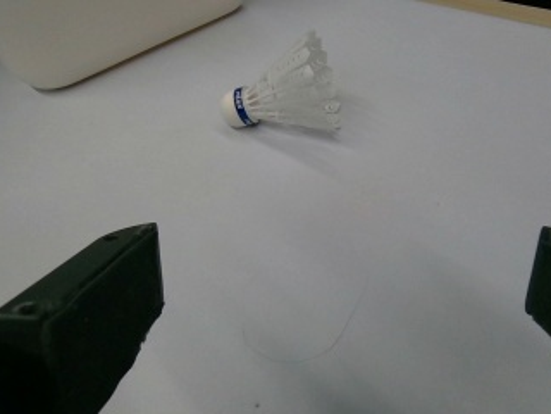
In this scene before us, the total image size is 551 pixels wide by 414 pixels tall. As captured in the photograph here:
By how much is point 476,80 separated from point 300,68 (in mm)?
146

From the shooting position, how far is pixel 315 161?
230 mm

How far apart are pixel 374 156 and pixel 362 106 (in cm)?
5.7

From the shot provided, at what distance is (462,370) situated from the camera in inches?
5.38

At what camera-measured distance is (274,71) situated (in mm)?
234

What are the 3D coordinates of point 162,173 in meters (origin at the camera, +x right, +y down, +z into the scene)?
(-0.072, -0.022, 0.246)

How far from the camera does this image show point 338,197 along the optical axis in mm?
207

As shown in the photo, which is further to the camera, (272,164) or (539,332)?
(272,164)

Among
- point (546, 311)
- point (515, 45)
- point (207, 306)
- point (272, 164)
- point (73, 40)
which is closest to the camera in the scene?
point (546, 311)

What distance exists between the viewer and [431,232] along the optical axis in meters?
0.181

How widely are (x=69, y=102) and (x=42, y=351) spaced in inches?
12.65

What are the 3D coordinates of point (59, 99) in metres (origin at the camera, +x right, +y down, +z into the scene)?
(-0.185, -0.093, 0.336)

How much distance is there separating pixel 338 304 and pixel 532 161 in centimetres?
14.4

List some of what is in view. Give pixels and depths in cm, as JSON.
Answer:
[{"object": "shuttlecock", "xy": [286, 88], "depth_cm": 22.6}]

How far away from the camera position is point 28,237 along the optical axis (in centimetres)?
22.7

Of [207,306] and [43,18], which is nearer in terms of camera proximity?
[207,306]

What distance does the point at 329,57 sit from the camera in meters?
0.321

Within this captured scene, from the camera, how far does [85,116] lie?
0.310m
